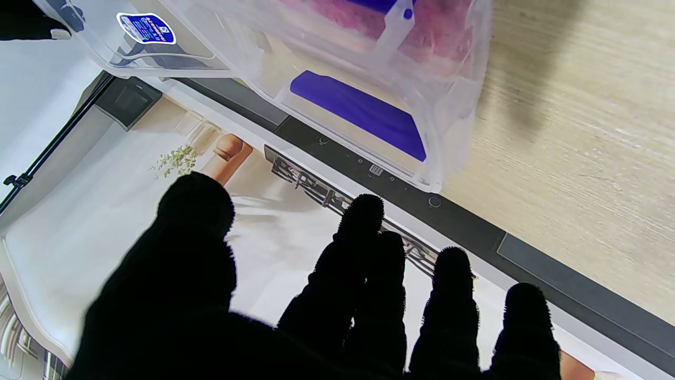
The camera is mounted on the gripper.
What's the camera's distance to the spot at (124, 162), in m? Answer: 0.83 m from the camera.
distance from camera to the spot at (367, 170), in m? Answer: 0.58 m.
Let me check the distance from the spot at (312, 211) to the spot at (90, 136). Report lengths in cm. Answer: Roughly 86 cm in a straight line.
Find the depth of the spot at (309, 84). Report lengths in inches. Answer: 11 in or so.
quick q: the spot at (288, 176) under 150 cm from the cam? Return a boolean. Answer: True
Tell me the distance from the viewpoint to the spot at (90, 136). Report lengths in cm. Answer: 92 cm.
